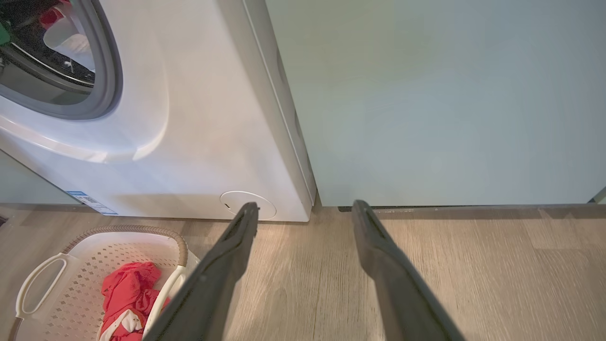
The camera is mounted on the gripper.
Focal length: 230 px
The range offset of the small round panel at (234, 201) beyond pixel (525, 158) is 17.2 cm.
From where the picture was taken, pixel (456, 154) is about 28.3 cm away.
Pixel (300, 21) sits 19.0 cm from the camera.
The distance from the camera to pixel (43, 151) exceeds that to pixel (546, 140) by 15.9 cm.
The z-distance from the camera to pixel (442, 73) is 20.8 cm.
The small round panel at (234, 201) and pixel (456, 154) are 36.9 cm apart.
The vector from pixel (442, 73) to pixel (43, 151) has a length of 64.8 cm.
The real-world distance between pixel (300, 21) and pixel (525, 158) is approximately 31.0 cm.
